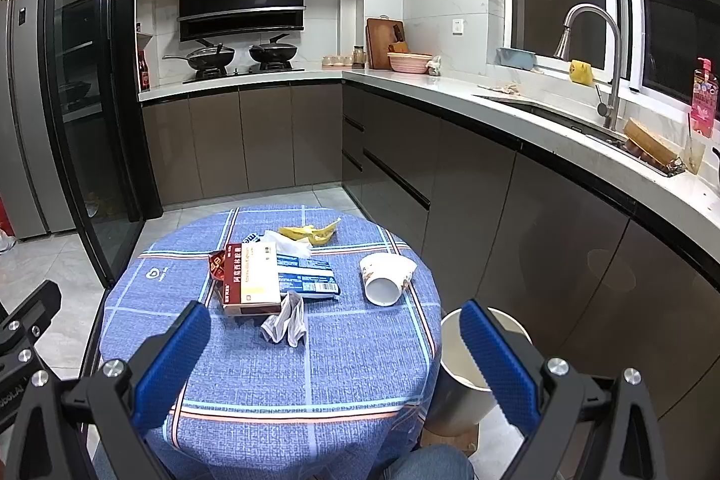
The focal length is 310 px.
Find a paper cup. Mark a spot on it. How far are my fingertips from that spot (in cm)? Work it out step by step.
Where the fingertips would meet: at (339, 299), depth ≈ 12.9 cm
Paper cup: at (384, 273), depth ≈ 42.8 cm
Ahead = object depth - fingertip depth = 42.8 - 12.9 = 29.9 cm
Right of the fingertips ≈ 6.6 cm
Down from the fingertips ≈ 4.7 cm
Distance = sqrt(ahead^2 + right^2 + down^2) = sqrt(29.9^2 + 6.6^2 + 4.7^2) = 31.0 cm
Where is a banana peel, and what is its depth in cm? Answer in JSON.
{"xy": [317, 236], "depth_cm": 56.9}
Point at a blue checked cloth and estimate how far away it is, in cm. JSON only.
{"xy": [267, 416], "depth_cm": 28.0}
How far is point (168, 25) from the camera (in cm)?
169.1
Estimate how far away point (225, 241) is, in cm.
58.6
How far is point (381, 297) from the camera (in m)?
0.43
